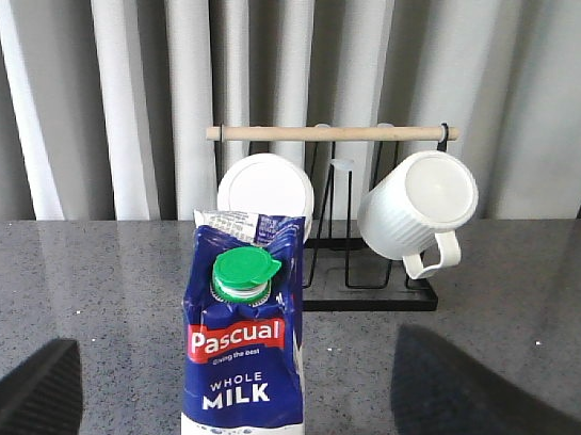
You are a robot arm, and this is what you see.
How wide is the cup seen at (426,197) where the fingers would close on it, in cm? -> 11.4
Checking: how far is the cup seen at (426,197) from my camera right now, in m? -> 0.454
